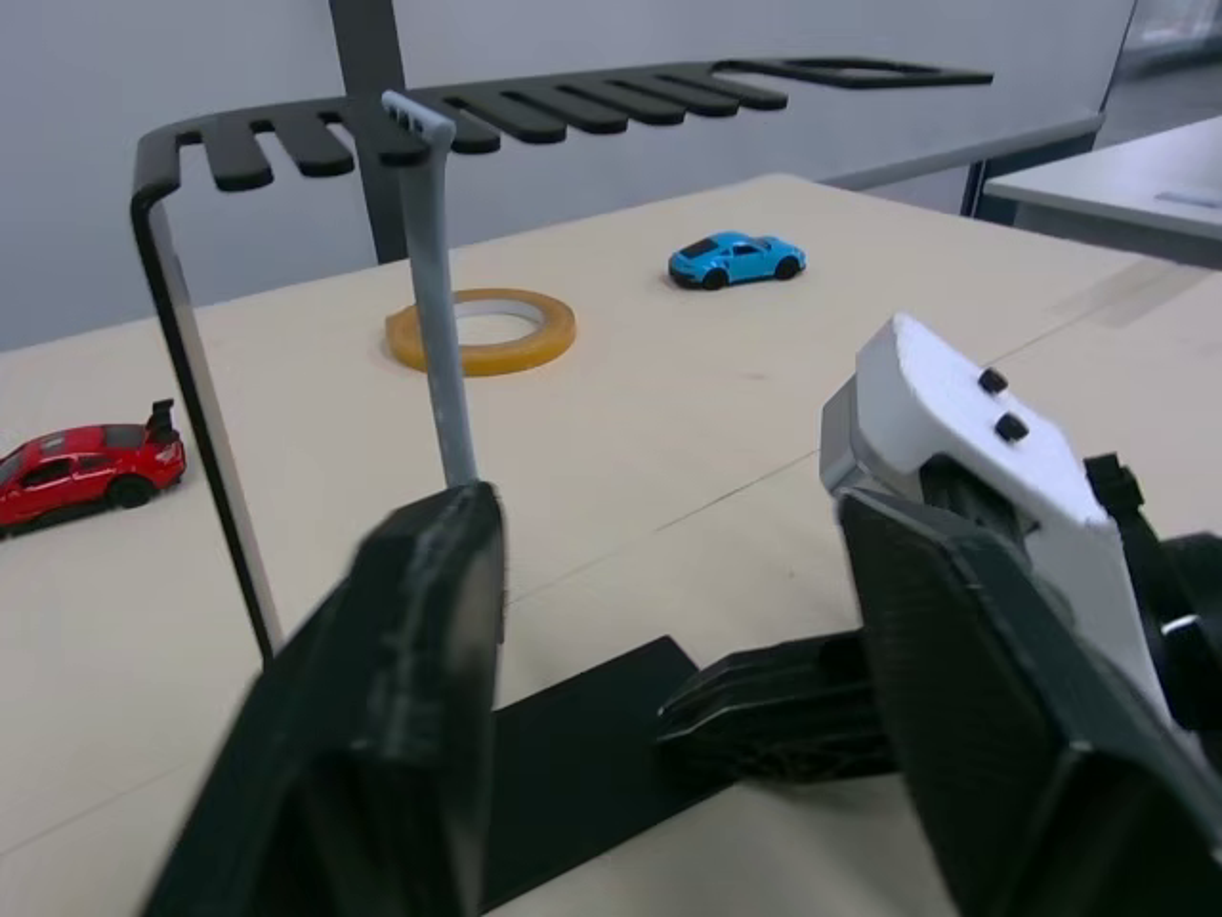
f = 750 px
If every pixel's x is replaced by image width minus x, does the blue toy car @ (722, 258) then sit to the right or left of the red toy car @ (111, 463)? Left.
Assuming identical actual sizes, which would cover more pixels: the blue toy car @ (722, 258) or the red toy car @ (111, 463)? The red toy car.
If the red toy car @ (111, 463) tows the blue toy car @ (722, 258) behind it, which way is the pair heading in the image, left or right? Left.
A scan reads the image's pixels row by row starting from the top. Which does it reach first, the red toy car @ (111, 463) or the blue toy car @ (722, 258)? The blue toy car.
